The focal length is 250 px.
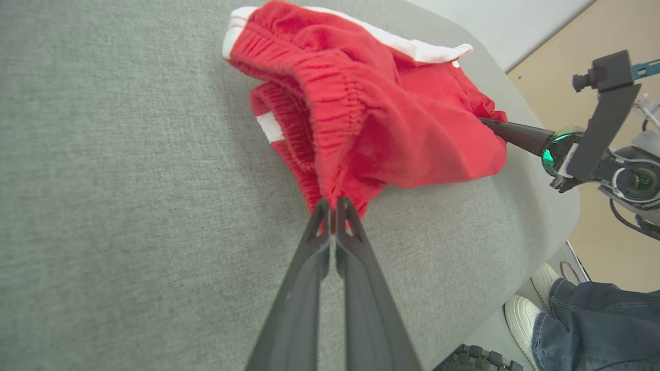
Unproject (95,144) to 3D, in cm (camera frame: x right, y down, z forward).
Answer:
(-9.7, -1.4, 10.2)

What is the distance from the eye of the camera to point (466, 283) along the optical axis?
0.184 meters

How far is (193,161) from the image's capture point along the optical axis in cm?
11.8

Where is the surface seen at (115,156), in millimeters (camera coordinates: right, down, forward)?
(-90, -9, 104)

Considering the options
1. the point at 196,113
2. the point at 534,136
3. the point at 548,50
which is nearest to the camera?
the point at 196,113

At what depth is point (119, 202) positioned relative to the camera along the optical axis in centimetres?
9.9

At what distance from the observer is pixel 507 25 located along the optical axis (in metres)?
0.889

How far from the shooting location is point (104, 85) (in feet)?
0.369

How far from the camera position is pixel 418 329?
6.09 inches

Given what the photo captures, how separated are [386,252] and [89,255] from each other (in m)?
0.140

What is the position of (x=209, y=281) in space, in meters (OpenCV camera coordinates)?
(-0.050, 0.043, 0.104)

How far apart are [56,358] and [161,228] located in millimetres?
51

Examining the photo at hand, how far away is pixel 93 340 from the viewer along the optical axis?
8.0cm

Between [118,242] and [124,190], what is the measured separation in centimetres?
2.1

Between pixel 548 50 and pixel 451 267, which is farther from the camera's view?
pixel 548 50

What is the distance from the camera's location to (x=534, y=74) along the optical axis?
114.5 cm

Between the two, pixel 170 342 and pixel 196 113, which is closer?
pixel 170 342

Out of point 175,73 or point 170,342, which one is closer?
point 170,342

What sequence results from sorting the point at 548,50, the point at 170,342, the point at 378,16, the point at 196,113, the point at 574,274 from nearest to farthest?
the point at 170,342 → the point at 196,113 → the point at 378,16 → the point at 574,274 → the point at 548,50

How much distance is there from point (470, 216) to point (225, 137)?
0.198m

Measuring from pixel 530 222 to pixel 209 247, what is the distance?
31.3 cm

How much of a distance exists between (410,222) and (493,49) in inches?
46.27

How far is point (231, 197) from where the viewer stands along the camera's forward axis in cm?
12.1
